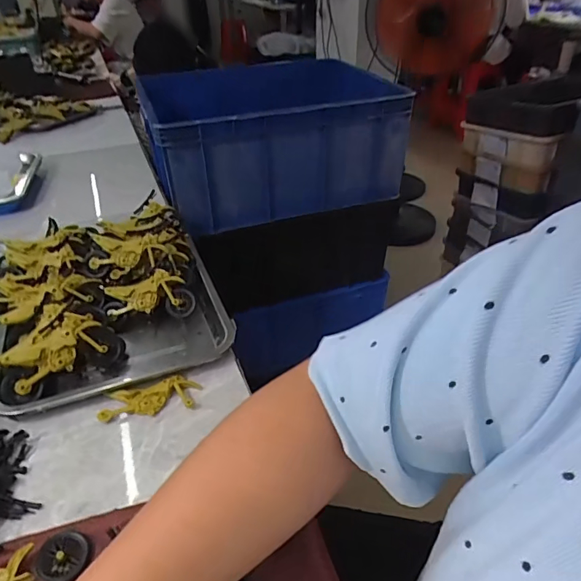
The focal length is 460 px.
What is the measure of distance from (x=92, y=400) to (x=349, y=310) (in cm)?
81.3

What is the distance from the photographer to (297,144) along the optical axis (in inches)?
36.03

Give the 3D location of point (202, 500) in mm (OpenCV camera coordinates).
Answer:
(-45, 108, 237)

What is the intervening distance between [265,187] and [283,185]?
0.141 feet

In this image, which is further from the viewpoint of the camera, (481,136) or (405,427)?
(481,136)

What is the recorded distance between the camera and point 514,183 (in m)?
1.56

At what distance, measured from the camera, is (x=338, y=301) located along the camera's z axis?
118.7cm

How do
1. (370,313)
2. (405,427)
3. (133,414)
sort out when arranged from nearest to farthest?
(405,427) → (133,414) → (370,313)

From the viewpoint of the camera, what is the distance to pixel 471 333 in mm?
226

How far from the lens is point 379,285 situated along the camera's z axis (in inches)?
47.81

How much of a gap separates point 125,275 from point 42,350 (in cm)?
16.0

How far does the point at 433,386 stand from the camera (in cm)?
24.2

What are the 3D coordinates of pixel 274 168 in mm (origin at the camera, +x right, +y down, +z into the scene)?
(-34, -255, 960)

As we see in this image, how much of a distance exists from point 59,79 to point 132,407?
6.077 ft

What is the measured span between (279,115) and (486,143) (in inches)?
40.99

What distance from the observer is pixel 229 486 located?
0.24 meters

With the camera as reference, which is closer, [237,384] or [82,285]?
[237,384]

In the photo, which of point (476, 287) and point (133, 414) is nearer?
point (476, 287)

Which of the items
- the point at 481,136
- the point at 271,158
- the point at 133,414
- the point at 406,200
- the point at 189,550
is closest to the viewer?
the point at 189,550

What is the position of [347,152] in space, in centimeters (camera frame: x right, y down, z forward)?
(12.2, -29.3, 97.1)

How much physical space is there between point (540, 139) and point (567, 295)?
1472mm

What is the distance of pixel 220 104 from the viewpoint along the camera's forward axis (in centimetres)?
121.3

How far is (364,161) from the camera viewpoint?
1008 millimetres
